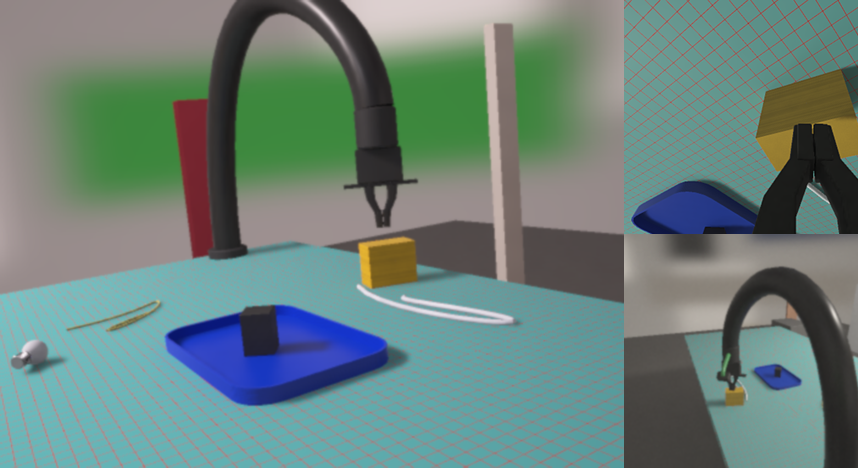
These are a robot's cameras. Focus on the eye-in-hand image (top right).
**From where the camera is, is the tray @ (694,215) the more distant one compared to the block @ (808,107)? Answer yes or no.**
Yes.

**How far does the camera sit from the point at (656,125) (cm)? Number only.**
29.5

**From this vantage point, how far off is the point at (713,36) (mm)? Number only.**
203

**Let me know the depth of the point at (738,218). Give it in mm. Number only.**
408

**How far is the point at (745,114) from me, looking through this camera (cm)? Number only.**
25.6

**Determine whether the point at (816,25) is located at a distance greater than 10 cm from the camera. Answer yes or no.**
Yes.

